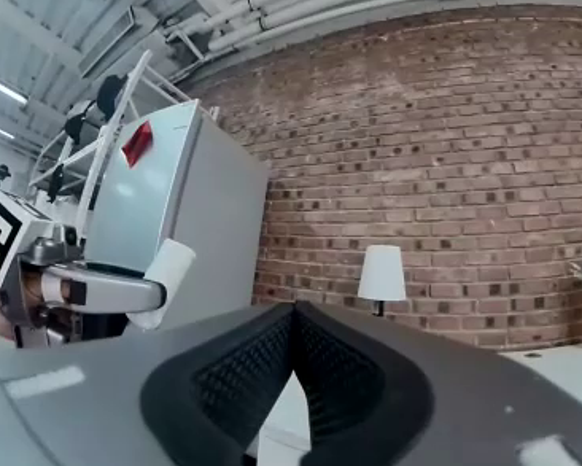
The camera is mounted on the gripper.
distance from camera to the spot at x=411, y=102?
96.6 centimetres.
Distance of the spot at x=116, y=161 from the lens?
84.0 centimetres.
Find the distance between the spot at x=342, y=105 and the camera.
113.0 centimetres.
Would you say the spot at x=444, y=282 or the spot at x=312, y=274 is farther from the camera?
The spot at x=312, y=274.
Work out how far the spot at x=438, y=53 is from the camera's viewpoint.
92.1 centimetres.
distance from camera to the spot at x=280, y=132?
128.1 centimetres.
